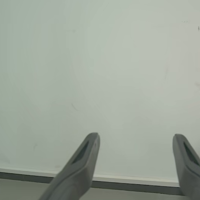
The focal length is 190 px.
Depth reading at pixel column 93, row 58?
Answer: I'd say 24.0 inches.
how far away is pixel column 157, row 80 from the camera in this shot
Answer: Estimated at 21.9 inches.
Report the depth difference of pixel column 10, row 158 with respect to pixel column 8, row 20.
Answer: 8.2 inches farther.
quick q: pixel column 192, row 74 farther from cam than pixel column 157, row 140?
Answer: No.
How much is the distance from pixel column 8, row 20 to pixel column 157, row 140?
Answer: Straight line: 24.0 inches.
